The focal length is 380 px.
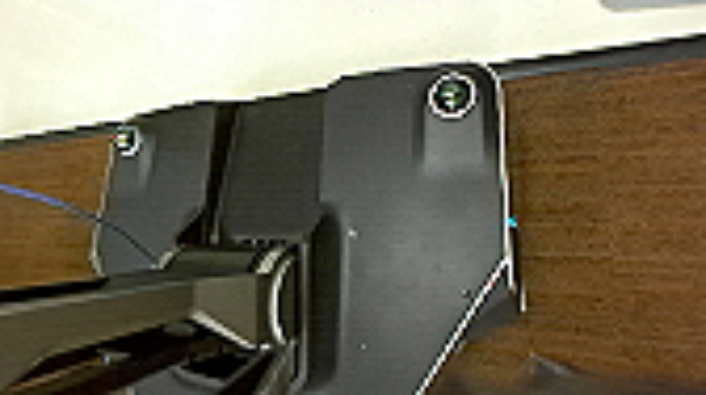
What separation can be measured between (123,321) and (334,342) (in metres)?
0.24

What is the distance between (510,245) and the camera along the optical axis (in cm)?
41.8

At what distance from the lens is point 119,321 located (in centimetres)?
27.7

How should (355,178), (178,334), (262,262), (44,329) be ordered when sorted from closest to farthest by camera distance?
1. (44,329)
2. (178,334)
3. (262,262)
4. (355,178)

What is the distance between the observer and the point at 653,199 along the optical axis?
589mm

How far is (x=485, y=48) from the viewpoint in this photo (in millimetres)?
724

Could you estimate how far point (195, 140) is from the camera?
1.983ft

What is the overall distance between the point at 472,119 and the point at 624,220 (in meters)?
0.35

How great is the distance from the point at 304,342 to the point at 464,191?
0.25 metres

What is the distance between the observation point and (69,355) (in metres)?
0.27

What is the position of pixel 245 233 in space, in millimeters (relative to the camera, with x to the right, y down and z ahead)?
(-162, 55, 579)

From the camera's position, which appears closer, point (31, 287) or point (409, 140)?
point (31, 287)

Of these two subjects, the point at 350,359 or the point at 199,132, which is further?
the point at 199,132

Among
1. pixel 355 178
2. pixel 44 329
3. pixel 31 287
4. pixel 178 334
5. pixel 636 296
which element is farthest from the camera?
pixel 636 296

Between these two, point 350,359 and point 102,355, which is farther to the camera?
point 350,359

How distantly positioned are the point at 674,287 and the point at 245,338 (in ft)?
2.03

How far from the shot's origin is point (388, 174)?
478 millimetres

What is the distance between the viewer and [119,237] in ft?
2.07

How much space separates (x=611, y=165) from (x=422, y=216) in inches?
14.85

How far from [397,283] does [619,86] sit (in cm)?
51.5

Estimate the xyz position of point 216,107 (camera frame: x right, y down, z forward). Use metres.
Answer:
(-0.216, -0.143, 0.605)

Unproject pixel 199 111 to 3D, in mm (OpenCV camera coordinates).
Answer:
(-245, -138, 612)

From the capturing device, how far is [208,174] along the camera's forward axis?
0.58m
